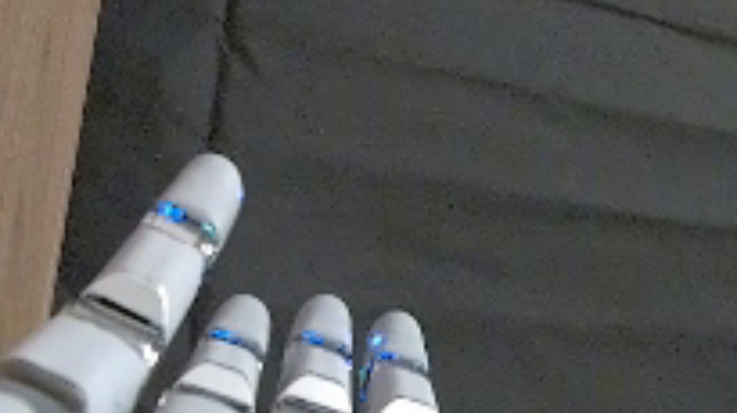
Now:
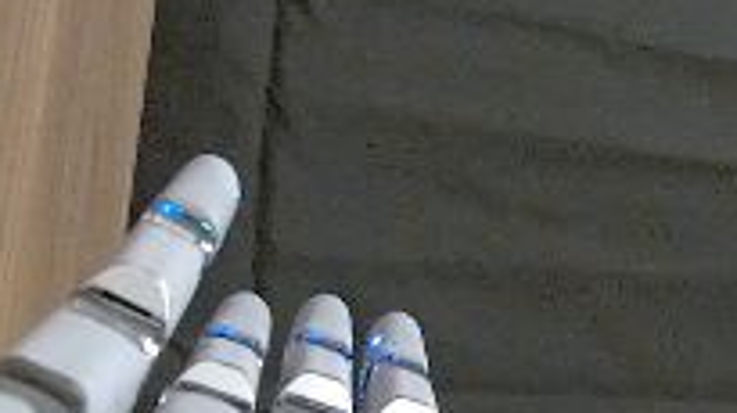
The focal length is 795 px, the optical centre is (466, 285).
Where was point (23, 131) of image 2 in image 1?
out of view
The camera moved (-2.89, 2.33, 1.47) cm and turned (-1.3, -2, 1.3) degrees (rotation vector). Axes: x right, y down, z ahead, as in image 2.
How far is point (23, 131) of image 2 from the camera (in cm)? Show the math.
In image 1: out of view, so can't triangulate
Depth by eye ≈ 30.4 cm
